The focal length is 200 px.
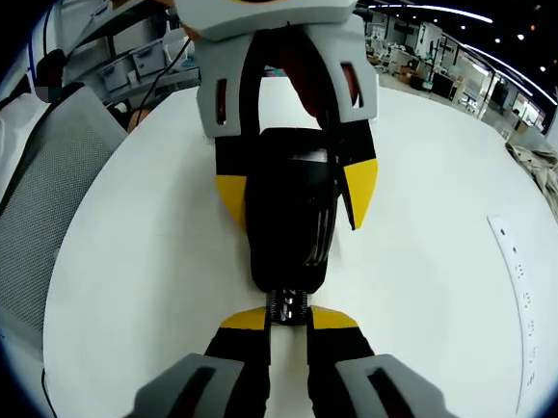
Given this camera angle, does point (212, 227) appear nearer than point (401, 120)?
Yes

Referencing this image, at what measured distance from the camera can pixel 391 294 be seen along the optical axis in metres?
0.124

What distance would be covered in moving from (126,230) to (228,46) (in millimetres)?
188

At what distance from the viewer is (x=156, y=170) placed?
0.221 meters

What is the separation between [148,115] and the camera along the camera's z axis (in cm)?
35.8

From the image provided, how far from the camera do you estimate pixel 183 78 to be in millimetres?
794

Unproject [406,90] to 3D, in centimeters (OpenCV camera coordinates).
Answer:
(227.6, -220.1, 271.7)

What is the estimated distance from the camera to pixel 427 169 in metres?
0.213

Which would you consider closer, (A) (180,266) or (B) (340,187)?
(B) (340,187)

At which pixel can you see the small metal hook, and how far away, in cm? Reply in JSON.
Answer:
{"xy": [287, 304], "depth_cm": 10.7}

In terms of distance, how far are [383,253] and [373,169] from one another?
80 millimetres

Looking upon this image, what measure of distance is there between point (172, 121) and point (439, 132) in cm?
50.9

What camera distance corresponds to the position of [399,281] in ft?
0.426

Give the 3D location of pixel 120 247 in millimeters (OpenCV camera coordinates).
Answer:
(-156, 36, 154)

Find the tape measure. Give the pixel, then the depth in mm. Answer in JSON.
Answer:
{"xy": [287, 224], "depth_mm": 89}

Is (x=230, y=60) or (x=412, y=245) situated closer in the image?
(x=230, y=60)

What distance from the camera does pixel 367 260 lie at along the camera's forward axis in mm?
143

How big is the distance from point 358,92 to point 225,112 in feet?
0.237

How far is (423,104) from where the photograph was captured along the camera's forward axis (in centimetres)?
38.6
